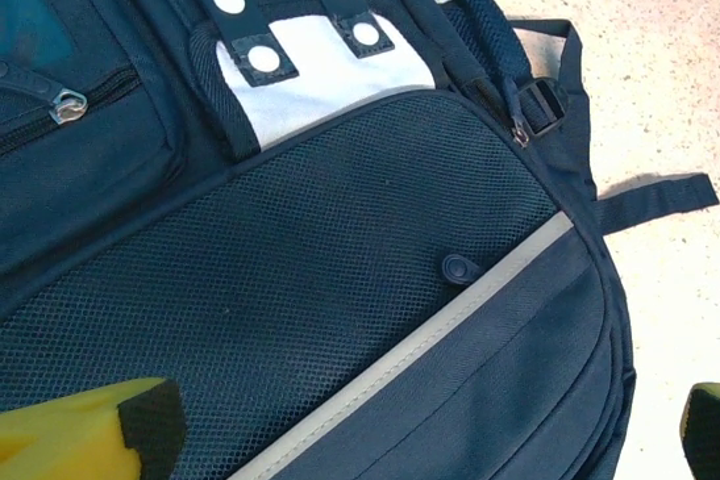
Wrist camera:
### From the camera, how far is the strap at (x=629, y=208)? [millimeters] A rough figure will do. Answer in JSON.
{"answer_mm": 337}

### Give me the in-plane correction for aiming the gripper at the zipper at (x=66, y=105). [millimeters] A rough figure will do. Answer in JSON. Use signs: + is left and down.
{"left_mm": 144, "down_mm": -22}

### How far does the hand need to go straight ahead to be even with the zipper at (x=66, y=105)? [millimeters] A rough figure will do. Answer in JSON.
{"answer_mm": 129}

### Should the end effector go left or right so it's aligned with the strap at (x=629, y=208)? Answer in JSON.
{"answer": "right"}

